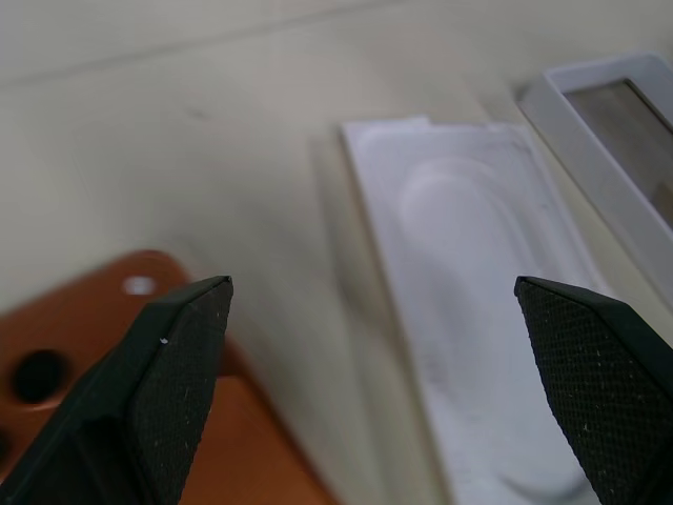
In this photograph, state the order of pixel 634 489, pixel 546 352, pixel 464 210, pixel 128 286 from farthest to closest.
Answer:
pixel 464 210, pixel 128 286, pixel 546 352, pixel 634 489

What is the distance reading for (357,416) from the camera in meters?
0.145

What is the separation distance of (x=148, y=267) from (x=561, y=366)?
0.131 meters

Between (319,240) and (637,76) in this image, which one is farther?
(637,76)

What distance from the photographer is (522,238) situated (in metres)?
0.201

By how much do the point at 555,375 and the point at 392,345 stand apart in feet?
0.259

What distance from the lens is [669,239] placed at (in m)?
0.204

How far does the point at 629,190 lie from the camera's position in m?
0.209

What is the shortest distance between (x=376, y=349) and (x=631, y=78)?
26.7 cm

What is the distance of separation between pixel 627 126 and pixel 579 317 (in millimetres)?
242

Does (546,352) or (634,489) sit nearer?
(634,489)

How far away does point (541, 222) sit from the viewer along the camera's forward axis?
207 millimetres

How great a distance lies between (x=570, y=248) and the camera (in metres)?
0.203

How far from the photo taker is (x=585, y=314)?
7.5 centimetres

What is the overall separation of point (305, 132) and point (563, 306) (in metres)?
0.152

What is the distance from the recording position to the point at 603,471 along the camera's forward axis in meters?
0.069

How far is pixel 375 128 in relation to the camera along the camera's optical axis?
0.209m

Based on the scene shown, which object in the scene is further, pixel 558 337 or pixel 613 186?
pixel 613 186

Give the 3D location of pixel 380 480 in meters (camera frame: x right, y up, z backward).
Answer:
(0.015, -0.075, -0.137)

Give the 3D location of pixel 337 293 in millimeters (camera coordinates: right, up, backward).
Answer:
(0, -15, -166)

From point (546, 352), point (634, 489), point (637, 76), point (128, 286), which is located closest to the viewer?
point (634, 489)

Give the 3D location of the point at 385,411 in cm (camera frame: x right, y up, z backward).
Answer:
(1.7, -5.6, -14.7)

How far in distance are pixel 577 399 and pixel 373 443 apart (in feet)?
0.268
